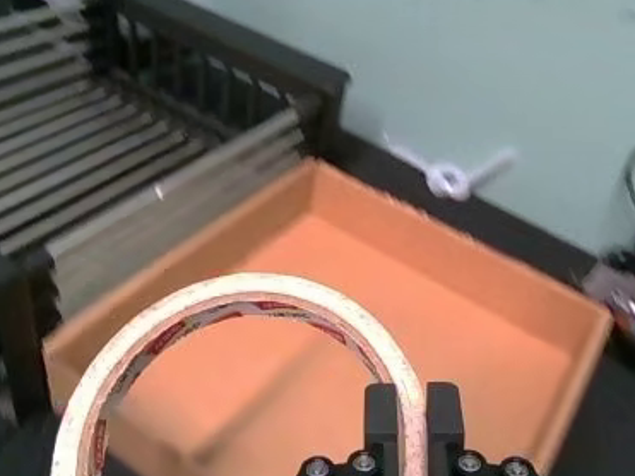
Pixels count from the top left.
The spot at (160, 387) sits 13.1in from the camera.
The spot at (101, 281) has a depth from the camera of 12.4in.
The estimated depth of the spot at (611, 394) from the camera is 14.0in.
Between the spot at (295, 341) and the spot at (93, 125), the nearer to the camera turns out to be the spot at (295, 341).
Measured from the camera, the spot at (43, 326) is 11.6in away.
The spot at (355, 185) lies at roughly 16.2in from the camera.
